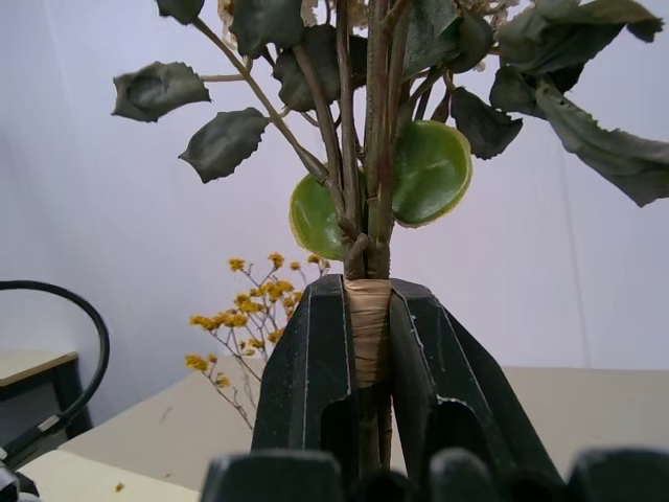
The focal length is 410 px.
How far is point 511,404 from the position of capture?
62 millimetres

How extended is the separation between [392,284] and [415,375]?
32mm

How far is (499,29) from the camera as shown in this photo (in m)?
0.107

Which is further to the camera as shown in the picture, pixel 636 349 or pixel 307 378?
pixel 636 349

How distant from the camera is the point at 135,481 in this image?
1.808 feet

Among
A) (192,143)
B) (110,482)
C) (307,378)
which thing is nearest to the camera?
(307,378)

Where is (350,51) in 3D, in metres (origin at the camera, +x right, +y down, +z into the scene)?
(0.005, -0.049, 0.102)

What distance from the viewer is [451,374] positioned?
0.063 meters

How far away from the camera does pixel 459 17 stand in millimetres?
94

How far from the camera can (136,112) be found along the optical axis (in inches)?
5.55

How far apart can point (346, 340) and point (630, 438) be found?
1.834ft

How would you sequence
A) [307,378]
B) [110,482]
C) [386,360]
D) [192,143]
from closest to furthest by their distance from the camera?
[307,378] < [386,360] < [192,143] < [110,482]

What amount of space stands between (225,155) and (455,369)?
0.303 ft

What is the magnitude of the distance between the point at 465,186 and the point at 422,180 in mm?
11

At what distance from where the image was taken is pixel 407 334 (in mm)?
73

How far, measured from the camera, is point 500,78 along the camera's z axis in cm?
11.5

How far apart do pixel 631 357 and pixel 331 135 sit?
0.681 meters

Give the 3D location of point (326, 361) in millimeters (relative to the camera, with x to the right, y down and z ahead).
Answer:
(0, 17, 63)

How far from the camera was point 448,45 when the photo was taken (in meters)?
0.096

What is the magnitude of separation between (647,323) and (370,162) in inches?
26.03

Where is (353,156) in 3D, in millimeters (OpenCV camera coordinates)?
(6, -22, 96)

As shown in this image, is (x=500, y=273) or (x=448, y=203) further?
(x=500, y=273)

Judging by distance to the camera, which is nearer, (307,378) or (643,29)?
(307,378)
